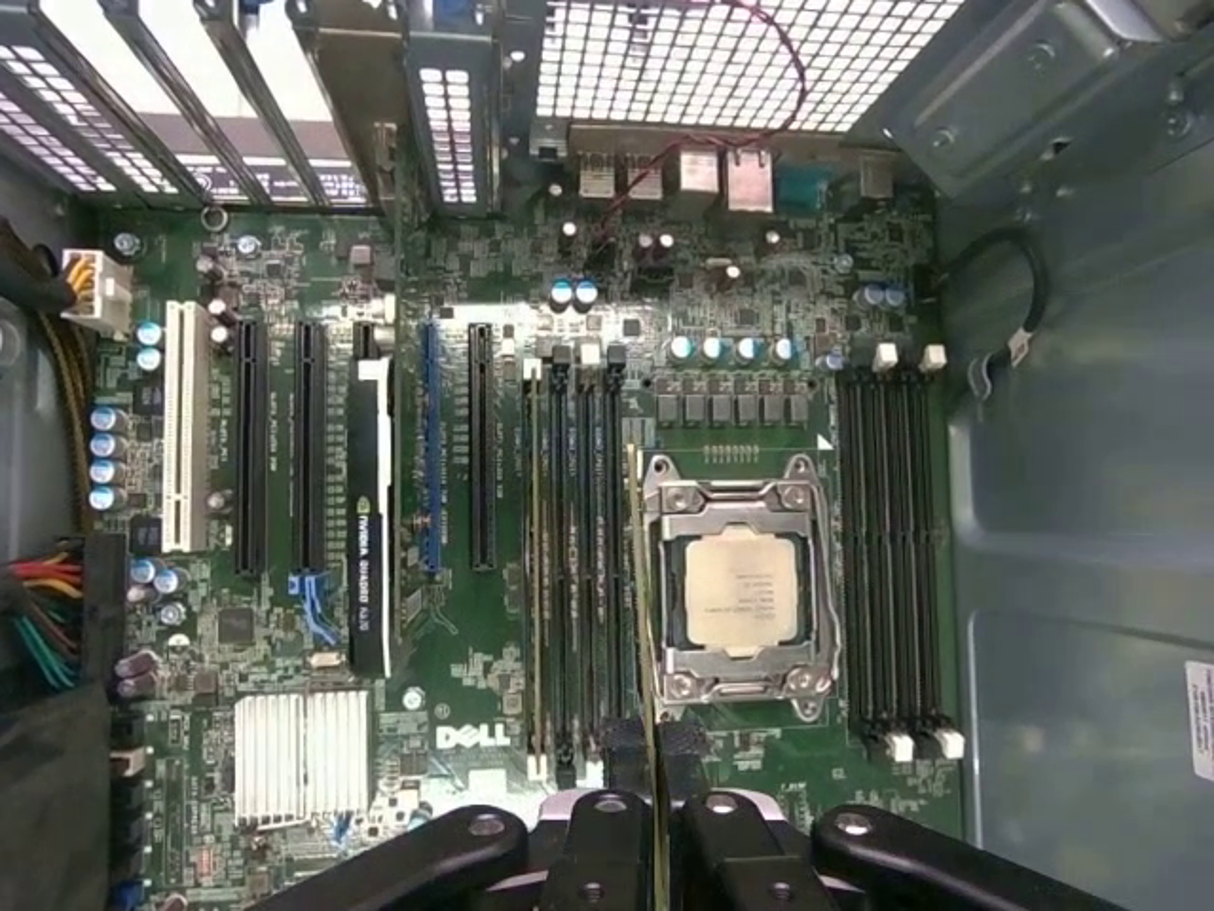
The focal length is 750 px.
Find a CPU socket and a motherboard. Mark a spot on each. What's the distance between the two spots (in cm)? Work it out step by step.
CPU socket: at (748, 621), depth ≈ 28.0 cm
Motherboard: at (478, 494), depth ≈ 27.4 cm
Gap across the image ≈ 11.0 cm
Depth gap = 28.0 − 27.4 = 0.6 cm
Total distance = √(gap across the image² + depth gap²) = √(11.0² + 0.6²) = 11.0 cm
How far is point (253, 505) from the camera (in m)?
0.26
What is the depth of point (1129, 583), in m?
0.22
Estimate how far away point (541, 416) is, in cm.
27.9
